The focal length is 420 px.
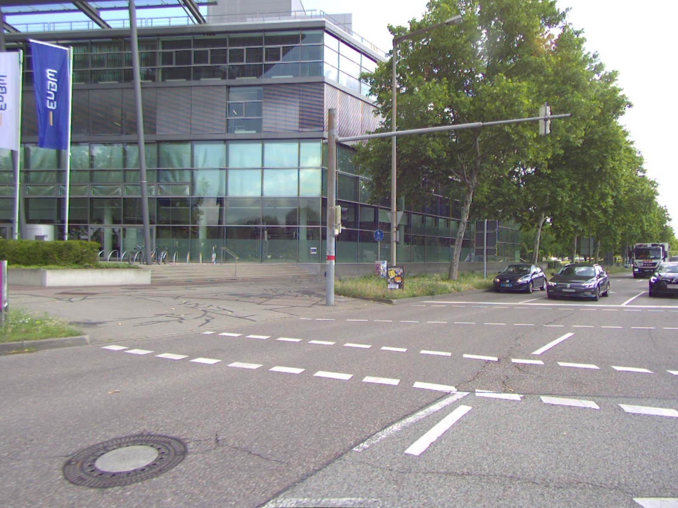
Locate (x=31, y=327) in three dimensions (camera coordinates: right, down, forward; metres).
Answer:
(-5.54, 1.27, 7.28)

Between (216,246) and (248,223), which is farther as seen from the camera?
(216,246)

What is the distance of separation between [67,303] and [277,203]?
22.0m

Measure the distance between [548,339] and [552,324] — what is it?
228cm

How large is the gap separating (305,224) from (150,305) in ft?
61.0

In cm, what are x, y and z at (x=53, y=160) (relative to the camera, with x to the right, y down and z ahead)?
(-1399, -442, 1990)

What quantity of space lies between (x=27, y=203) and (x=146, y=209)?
11682mm

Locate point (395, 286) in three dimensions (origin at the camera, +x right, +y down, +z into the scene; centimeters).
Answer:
(233, 128, 1723)

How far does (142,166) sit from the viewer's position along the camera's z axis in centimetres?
3046

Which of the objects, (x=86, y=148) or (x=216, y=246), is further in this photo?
(x=216, y=246)

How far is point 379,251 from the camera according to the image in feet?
240

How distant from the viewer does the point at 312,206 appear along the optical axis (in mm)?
29517

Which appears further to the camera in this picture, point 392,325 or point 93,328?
point 392,325

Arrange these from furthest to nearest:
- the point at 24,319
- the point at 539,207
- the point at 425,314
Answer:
the point at 539,207 → the point at 425,314 → the point at 24,319

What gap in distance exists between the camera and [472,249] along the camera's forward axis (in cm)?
2463

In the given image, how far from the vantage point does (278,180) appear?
29.8 m

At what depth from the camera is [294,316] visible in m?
11.1

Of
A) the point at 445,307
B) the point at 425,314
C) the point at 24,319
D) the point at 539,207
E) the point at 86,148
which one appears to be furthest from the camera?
the point at 539,207

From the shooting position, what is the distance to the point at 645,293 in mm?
19123

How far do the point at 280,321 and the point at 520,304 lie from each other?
882 cm

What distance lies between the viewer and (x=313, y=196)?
29.6 m

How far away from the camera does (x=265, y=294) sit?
605 inches

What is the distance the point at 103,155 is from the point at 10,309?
12.8 m
